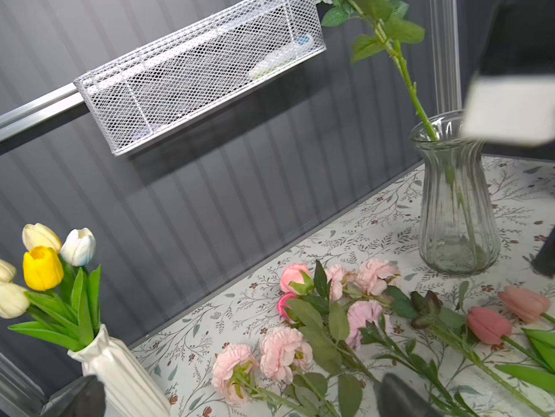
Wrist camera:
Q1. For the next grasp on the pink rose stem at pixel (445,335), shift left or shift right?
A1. right

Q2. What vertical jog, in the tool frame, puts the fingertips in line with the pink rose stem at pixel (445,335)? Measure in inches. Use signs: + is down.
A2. 7.3

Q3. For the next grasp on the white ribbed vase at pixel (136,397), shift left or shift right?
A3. left

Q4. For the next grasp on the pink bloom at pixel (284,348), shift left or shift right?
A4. right

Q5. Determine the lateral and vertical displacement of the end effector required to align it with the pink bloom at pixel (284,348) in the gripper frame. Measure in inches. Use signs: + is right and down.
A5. [2.6, 9.2]

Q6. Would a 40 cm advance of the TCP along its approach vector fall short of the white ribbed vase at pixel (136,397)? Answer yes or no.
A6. no

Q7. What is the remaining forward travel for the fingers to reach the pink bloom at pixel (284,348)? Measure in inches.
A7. 8.8

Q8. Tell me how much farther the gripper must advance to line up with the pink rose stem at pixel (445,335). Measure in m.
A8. 0.196

